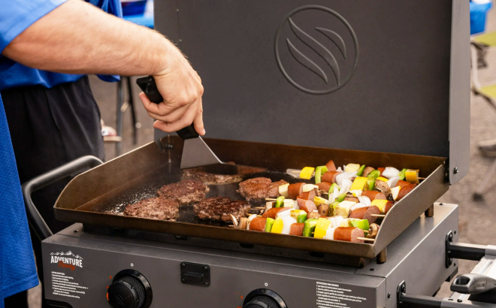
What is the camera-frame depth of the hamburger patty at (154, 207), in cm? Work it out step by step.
Edge pixels: (125, 207), (178, 213)
True size parallel to the image plane ≈ 9.8 cm
Size in the image = sqrt((178 - 125)^2 + (213 - 207)^2) = 53 px
Focal length ≈ 1140 px
Distance from the camera = focal length * true size / size in the image = 1140 * 9.8 / 53 = 210.8 cm
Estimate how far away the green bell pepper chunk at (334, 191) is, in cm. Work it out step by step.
Edge pixels: (334, 183), (332, 202)
True size parallel to the image plane ≈ 3.6 cm
Size in the image = sqrt((334 - 332)^2 + (202 - 183)^2) = 19 px
Distance from the camera = focal length * true size / size in the image = 1140 * 3.6 / 19 = 216.0 cm
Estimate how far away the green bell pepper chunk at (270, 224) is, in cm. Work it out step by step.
Edge pixels: (271, 218), (268, 232)
True size parallel to the image plane ≈ 2.5 cm
Size in the image = sqrt((271 - 268)^2 + (232 - 218)^2) = 14 px
Distance from the camera = focal length * true size / size in the image = 1140 * 2.5 / 14 = 203.6 cm
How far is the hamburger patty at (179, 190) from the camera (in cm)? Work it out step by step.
Edge pixels: (157, 196), (203, 183)
True size parallel to the image plane ≈ 9.1 cm
Size in the image = sqrt((203 - 157)^2 + (196 - 183)^2) = 48 px
Distance from the camera = focal length * true size / size in the image = 1140 * 9.1 / 48 = 216.1 cm
